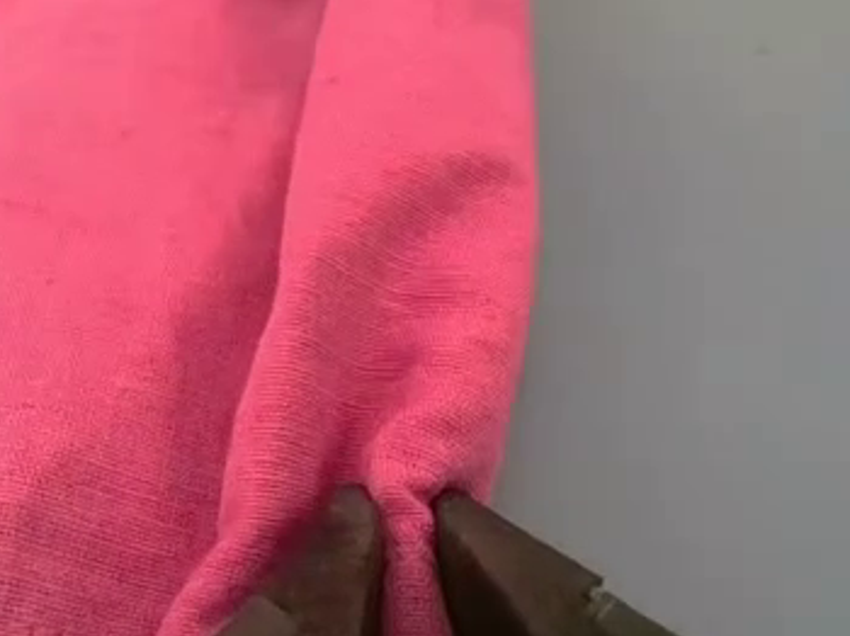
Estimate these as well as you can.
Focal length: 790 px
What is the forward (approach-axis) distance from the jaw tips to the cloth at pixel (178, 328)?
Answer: around 2.8cm
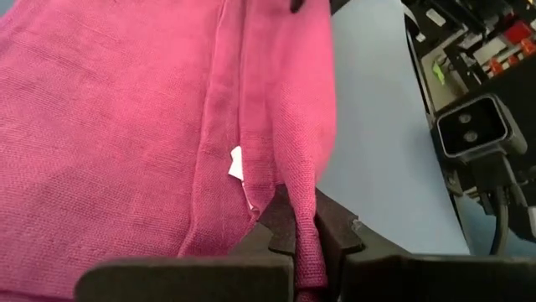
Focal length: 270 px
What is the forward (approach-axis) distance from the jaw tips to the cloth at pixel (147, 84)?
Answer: around 3.6cm
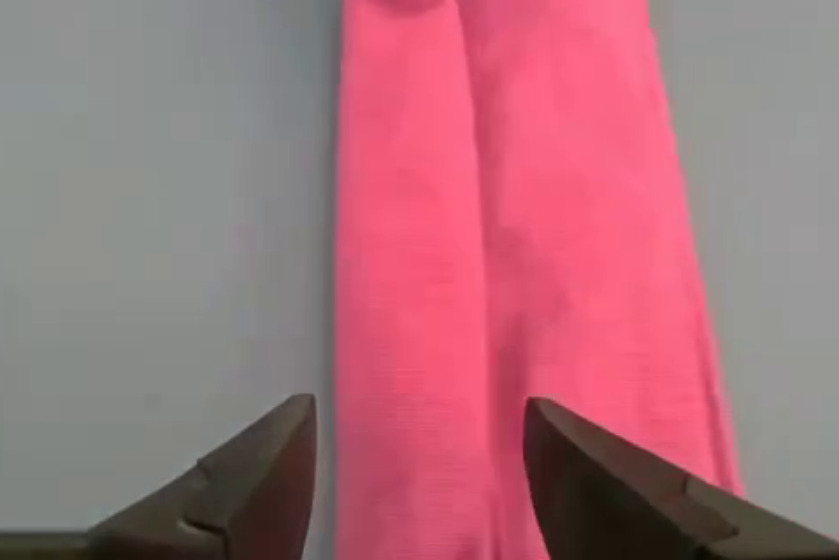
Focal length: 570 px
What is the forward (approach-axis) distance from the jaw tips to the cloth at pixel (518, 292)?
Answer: around 6.6cm
